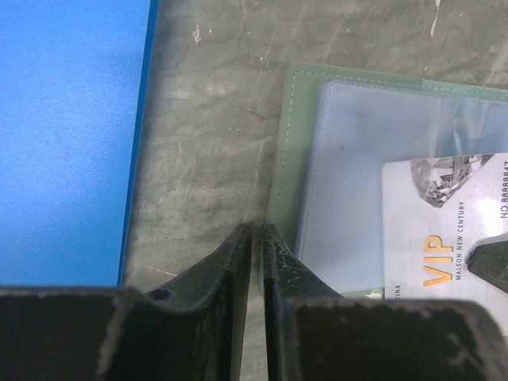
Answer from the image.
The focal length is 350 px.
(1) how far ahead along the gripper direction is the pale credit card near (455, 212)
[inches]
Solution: 0.3 inches
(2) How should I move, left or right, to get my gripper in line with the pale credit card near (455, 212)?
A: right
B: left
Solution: A
